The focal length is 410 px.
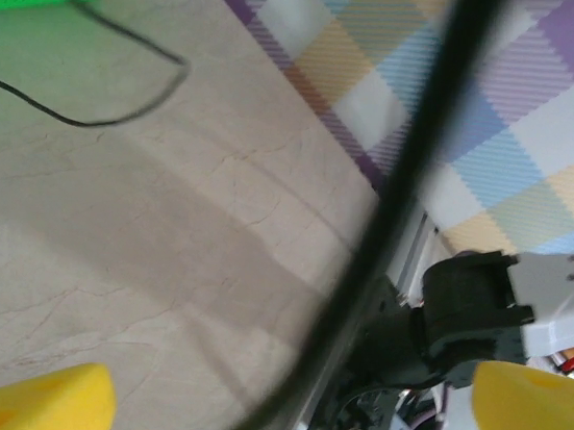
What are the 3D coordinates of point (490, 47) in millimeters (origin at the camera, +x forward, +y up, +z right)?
(509, 207, 252)

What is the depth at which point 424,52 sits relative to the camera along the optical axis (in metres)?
0.542

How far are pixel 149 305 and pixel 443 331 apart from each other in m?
0.206

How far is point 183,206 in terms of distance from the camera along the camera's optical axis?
33.2 centimetres

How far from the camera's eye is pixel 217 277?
12.55 inches

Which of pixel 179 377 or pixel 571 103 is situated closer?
pixel 179 377

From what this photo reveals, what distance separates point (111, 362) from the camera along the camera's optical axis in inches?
9.37

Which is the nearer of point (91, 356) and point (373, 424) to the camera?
point (91, 356)

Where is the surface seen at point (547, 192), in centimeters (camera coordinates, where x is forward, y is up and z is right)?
(55.4, 3.1, 35.6)

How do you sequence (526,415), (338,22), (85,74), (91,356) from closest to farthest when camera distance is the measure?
(526,415) → (91,356) → (85,74) → (338,22)

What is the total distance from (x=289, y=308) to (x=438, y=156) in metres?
0.364

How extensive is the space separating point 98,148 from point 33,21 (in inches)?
4.66

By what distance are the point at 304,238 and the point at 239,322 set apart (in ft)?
0.423

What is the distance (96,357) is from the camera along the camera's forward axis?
0.234 m

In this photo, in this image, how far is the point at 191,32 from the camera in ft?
1.503

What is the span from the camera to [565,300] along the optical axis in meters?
0.269

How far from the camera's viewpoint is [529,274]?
0.952ft
